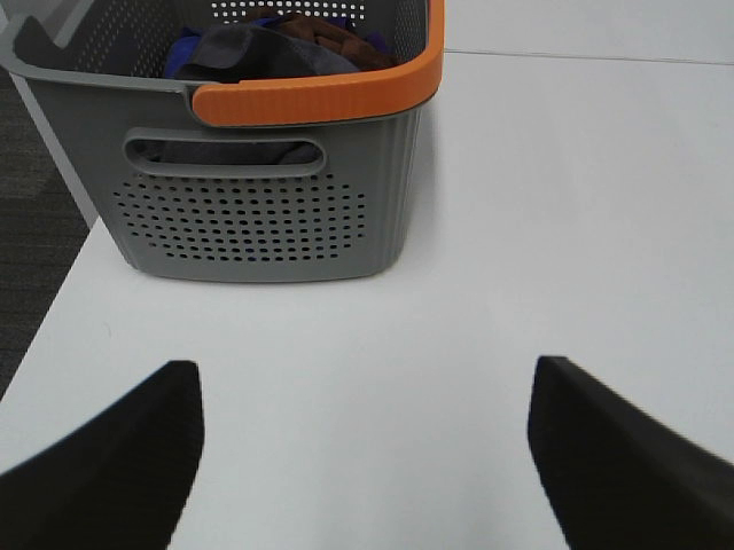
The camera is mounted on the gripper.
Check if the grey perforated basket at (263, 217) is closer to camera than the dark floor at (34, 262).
Yes
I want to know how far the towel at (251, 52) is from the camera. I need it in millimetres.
495 mm
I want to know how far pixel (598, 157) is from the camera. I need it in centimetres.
56.7 cm
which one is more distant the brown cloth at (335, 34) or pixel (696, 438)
The brown cloth at (335, 34)
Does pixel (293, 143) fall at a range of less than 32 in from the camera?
Yes
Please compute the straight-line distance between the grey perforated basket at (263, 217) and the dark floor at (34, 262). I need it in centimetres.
125.8 cm
